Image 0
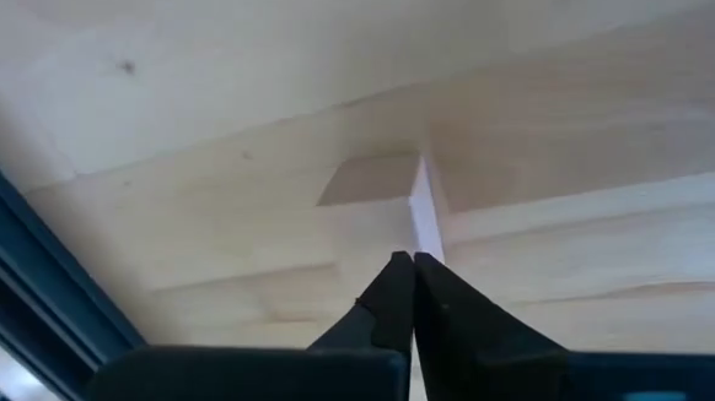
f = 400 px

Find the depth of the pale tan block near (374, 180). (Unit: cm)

about 12.4 cm

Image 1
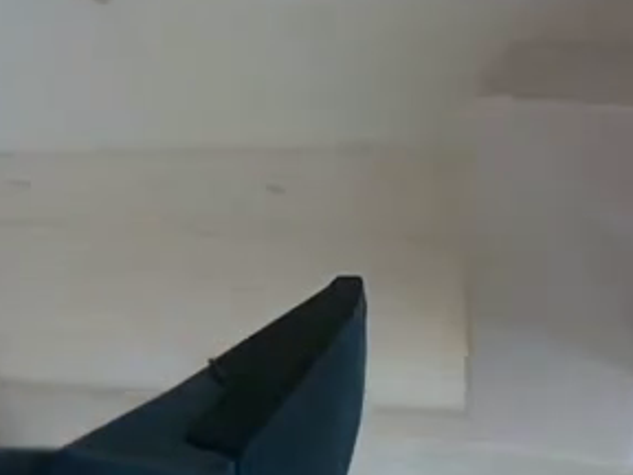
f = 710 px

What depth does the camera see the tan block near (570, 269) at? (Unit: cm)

about 10.1 cm

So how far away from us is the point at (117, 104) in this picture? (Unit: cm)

about 15.5 cm

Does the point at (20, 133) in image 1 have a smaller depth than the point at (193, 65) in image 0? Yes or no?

no

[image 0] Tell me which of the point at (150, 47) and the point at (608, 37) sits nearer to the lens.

the point at (608, 37)

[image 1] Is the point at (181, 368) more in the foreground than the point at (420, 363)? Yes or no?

no

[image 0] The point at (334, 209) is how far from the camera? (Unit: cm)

about 11.8 cm

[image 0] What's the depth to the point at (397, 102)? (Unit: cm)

about 12.6 cm

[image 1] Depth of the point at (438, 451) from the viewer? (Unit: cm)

about 16.6 cm

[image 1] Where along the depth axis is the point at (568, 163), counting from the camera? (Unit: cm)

about 9.5 cm

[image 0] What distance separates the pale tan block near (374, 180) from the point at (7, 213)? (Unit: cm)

about 18.1 cm

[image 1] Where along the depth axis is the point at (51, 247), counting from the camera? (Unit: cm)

about 18.2 cm

